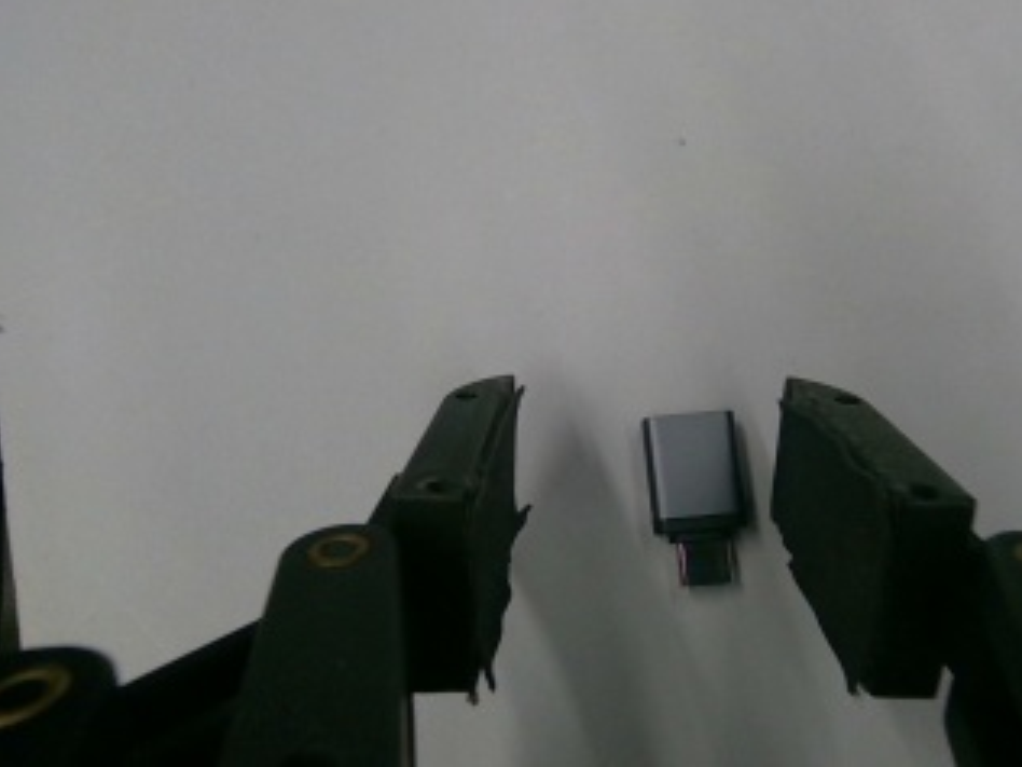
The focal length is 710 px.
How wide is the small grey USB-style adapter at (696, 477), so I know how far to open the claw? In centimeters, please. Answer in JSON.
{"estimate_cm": 1.4}

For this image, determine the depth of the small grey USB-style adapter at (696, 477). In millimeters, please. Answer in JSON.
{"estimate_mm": 108}

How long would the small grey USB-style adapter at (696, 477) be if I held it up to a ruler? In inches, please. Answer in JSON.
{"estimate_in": 1.0}

